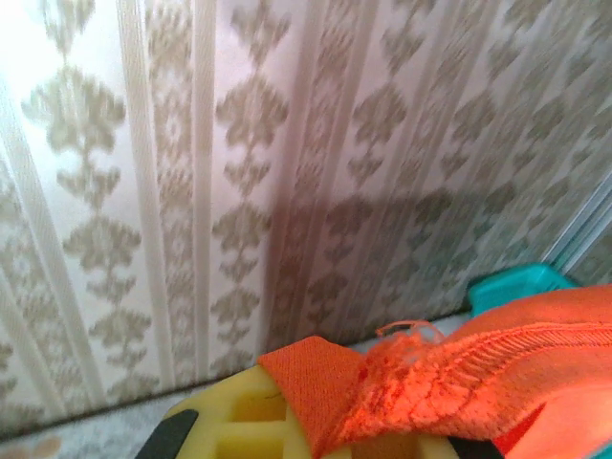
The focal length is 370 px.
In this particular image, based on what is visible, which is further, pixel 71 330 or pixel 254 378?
pixel 71 330

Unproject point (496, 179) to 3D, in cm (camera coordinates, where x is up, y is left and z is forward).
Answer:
(7.7, -28.3, 55.9)

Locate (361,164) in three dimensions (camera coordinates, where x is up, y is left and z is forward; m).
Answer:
(0.076, -0.061, 0.434)

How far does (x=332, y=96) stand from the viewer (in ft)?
1.186

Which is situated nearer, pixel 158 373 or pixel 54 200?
pixel 54 200

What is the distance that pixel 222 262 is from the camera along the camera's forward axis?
0.445 m

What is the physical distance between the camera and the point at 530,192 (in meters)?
0.620

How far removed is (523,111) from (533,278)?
457 mm

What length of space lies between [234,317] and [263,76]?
0.329m

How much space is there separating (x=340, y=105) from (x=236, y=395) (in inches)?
13.52

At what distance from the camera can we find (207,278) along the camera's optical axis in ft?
1.482

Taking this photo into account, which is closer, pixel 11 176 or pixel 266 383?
pixel 266 383

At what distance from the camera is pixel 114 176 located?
1.070 feet

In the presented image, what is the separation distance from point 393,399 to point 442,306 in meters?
0.752

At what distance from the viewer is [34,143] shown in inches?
11.22

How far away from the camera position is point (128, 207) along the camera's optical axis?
351 millimetres

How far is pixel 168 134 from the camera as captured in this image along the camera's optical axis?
322mm
